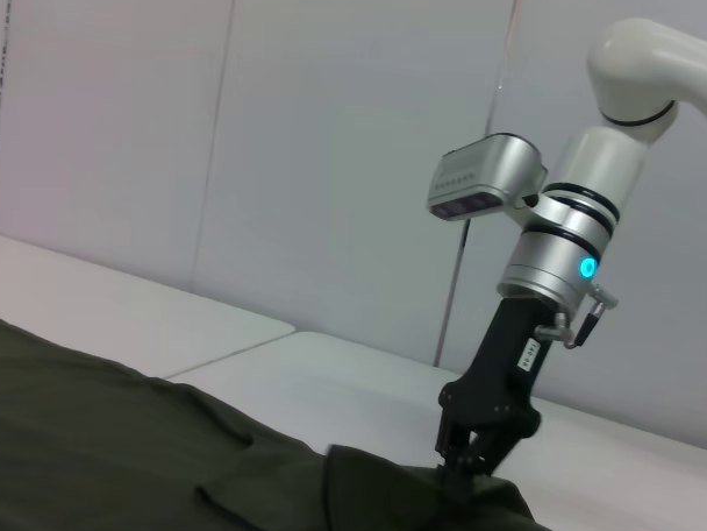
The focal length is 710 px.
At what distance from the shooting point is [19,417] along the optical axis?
0.523 meters

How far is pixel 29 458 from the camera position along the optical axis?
47.0cm

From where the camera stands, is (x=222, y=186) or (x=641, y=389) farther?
(x=222, y=186)

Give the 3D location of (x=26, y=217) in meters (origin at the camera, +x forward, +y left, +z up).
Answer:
(1.066, 0.490, 0.072)

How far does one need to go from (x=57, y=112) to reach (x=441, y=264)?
0.598m

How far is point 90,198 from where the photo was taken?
1.020 metres

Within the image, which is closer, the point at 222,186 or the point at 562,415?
the point at 562,415

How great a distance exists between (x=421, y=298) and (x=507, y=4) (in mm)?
346

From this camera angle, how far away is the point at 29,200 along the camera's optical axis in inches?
41.75

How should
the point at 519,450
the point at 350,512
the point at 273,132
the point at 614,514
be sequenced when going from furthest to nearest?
the point at 273,132 > the point at 519,450 > the point at 614,514 > the point at 350,512

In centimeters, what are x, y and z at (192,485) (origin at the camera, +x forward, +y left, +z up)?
(47.3, 10.7, -14.6)

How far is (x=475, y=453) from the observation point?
0.463 m

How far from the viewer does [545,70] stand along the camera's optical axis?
78.0 centimetres

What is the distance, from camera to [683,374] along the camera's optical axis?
767mm

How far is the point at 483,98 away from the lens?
0.806 m

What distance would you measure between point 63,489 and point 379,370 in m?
0.422

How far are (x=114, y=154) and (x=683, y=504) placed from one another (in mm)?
810

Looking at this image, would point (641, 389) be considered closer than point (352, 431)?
No

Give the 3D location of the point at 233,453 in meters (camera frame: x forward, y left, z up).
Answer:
(0.525, 0.089, -0.139)

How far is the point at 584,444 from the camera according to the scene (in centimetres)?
70.9

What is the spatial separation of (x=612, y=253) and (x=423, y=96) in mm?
276

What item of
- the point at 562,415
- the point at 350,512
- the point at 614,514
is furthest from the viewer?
the point at 562,415

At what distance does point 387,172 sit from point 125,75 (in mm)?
400
